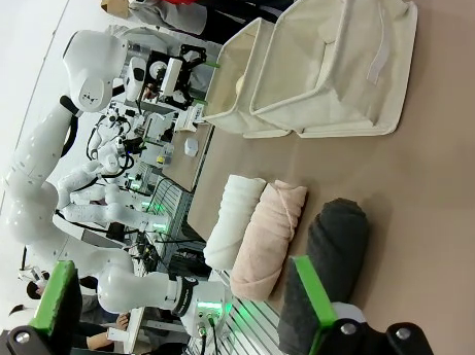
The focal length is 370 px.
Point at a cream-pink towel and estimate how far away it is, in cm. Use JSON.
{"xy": [270, 228], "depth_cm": 61.9}
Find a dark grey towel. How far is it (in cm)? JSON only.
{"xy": [339, 231], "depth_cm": 43.4}
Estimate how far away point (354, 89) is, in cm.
44.0
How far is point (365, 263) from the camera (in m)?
0.446
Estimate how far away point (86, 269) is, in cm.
103.5
